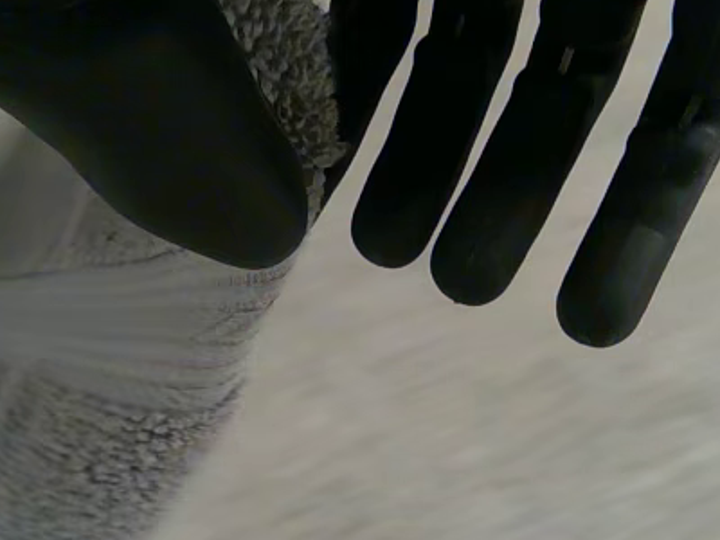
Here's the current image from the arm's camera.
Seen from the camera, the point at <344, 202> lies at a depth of fifty-eight centimetres.
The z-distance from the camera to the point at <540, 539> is sixty-one centimetres.
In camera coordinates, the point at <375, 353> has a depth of fifty-nine centimetres.
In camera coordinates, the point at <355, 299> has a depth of fifty-eight centimetres.
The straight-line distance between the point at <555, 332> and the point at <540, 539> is nineteen centimetres.
